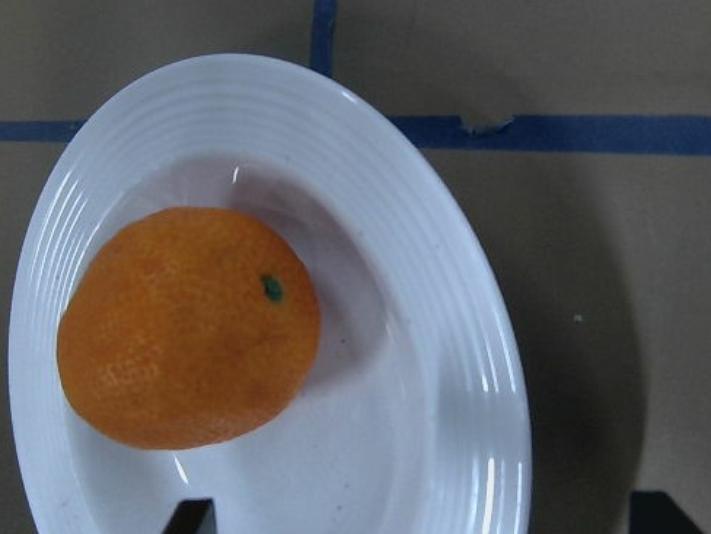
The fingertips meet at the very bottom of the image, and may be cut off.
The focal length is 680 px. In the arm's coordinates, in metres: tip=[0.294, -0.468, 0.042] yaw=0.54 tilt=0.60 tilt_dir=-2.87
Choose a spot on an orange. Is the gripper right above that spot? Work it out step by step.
Orange: pixel (188, 330)
Going straight down, the gripper lands at: (446, 494)
Offset right in the image ≈ -0.055 m
Offset up in the image ≈ 0.043 m
Image right, in the arm's axes = (cos(yaw), sin(yaw)) = (cos(0.54), sin(0.54)) = (0.858, 0.514)
Image up, in the arm's axes = (-sin(yaw), cos(yaw)) = (-0.514, 0.858)
Move = offset right * image right + offset up * image up = -0.055 * (0.858, 0.514) + 0.043 * (-0.514, 0.858) = (-0.069, 0.009) m
New position = tip + move = (0.294, -0.468) + (-0.069, 0.009) = (0.225, -0.459) m
Distance to move = sqrt((-0.069)^2 + 0.009^2) = 0.070 m
Lined up (within 0.02 m)? 0.070 >= 0.02, so no
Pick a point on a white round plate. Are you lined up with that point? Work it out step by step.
White round plate: pixel (380, 499)
Going straight down, the gripper lands at: (446, 494)
Offset right in the image ≈ -0.032 m
Offset up in the image ≈ -0.011 m
Image right, in the arm's axes = (cos(yaw), sin(yaw)) = (cos(0.54), sin(0.54)) = (0.858, 0.514)
Image up, in the arm's axes = (-sin(yaw), cos(yaw)) = (-0.514, 0.858)
Move = offset right * image right + offset up * image up = -0.032 * (0.858, 0.514) + (-0.011) * (-0.514, 0.858) = (-0.022, -0.026) m
New position = tip + move = (0.294, -0.468) + (-0.022, -0.026) = (0.272, -0.494) m
Distance to move = sqrt((-0.022)^2 + (-0.026)^2) = 0.034 m
Lined up (within 0.02 m)? 0.034 >= 0.02, so no
